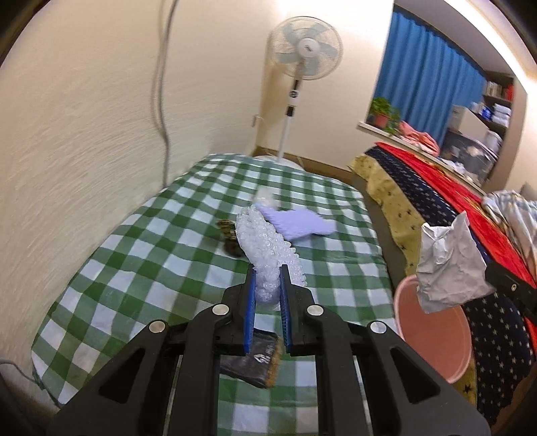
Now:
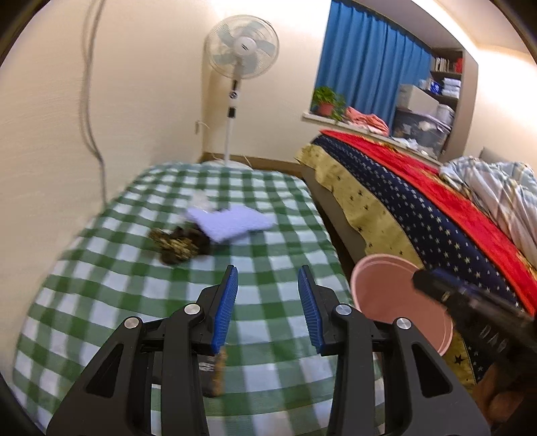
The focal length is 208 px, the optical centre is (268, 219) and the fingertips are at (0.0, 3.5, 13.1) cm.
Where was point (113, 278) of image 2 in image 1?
[174, 262]
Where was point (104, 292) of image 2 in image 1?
[164, 274]
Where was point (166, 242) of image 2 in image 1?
[234, 234]
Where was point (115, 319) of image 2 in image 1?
[173, 302]
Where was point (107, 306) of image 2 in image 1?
[167, 289]
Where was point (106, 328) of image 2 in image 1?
[163, 311]
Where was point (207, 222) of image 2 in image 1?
[273, 219]
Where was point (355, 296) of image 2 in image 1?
[397, 312]
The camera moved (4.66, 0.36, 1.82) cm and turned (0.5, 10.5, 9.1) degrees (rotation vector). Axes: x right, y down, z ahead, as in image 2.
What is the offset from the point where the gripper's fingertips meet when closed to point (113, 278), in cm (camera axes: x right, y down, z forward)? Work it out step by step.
In image 1: (174, 262)
Lens distortion: too large to triangulate
Estimated depth: about 21.2 cm
Right of the camera: about -20.8 cm
Down from the camera: about 8.0 cm
Offset = (right, down, depth) - fingertips = (-20.8, 8.0, 21.2) - (0.0, 3.5, 13.1) = (-20.8, 4.5, 8.1) cm
Between the fingers? no
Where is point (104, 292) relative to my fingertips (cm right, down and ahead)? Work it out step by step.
In image 1: (164, 274)
Lens distortion: too large to triangulate
Estimated depth: about 18.8 cm
Right of the camera: about -20.7 cm
Down from the camera: about 9.2 cm
Offset = (right, down, depth) - fingertips = (-20.7, 9.2, 18.8) - (0.0, 3.5, 13.1) = (-20.7, 5.7, 5.7) cm
Between the fingers? no
